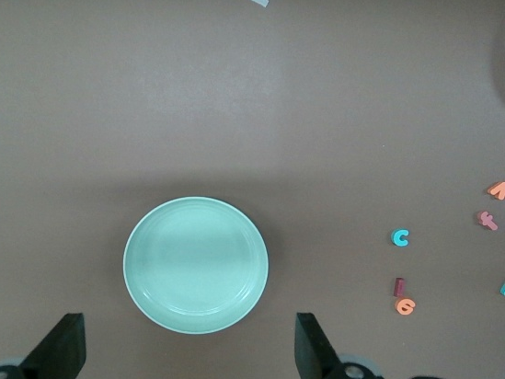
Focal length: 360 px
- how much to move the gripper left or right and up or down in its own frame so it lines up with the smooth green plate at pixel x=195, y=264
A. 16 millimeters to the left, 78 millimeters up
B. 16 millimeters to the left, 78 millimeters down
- B
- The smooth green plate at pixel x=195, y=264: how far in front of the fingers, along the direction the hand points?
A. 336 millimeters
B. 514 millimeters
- A
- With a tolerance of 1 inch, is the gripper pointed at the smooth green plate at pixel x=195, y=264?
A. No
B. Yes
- A
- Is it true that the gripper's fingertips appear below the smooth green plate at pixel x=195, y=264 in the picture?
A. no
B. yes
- B
